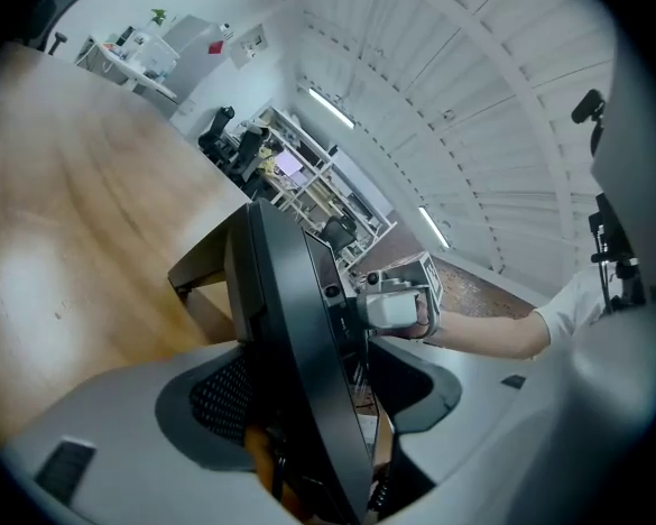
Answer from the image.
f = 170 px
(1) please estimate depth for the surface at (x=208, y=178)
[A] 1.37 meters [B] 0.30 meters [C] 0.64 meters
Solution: B
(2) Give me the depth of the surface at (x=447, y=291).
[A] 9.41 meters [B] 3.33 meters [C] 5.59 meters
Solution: B
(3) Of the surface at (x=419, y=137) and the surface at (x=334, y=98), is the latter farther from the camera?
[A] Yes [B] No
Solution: A
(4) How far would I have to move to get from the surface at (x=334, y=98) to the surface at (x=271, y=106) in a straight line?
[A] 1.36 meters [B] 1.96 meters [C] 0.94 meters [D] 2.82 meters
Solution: A
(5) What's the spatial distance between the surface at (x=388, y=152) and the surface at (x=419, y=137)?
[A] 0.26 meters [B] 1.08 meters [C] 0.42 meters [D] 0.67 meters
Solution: B
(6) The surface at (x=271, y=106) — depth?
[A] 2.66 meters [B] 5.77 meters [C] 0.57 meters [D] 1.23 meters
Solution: A
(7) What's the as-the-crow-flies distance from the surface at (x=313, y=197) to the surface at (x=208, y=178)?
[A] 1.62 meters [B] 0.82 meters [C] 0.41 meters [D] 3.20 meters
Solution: D
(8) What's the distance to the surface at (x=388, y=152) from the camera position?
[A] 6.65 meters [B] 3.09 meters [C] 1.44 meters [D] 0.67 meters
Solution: B
